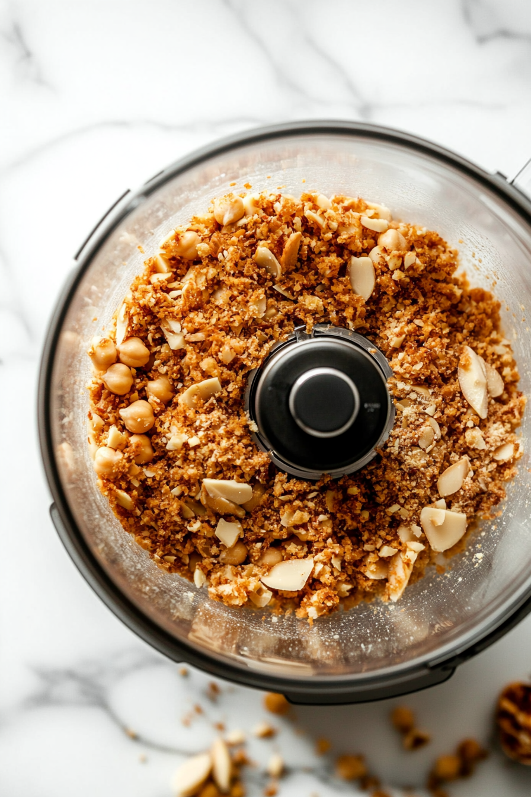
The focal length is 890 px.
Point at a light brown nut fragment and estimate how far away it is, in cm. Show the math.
Location: (473, 381)
Opposite edges: (465, 346), (482, 417)
Span in the image = sqrt((482 - 465)**2 + (417 - 346)**2) = 73 px
Real span ~ 2.3 cm
Depth = focal length * real span / span in the image = 890 * 2.3 / 73 = 28.0 cm
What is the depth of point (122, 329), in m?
0.272
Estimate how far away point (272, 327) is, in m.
0.276
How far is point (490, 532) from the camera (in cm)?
28.7
